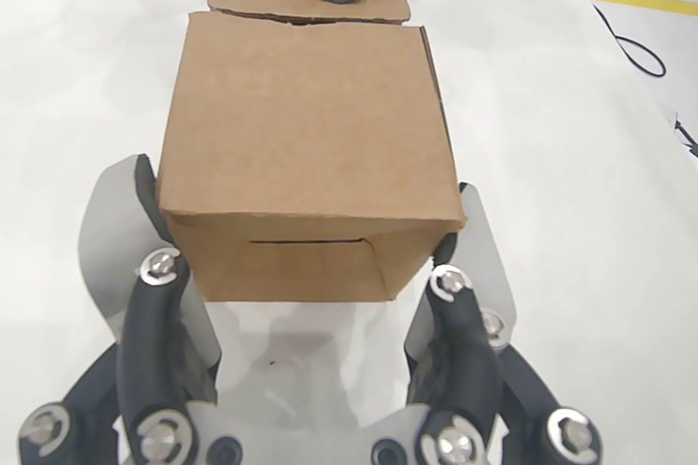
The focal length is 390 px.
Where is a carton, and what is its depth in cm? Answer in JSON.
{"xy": [309, 114], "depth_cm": 10.7}
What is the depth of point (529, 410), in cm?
7.4
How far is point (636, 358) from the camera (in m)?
0.166
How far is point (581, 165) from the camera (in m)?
0.224
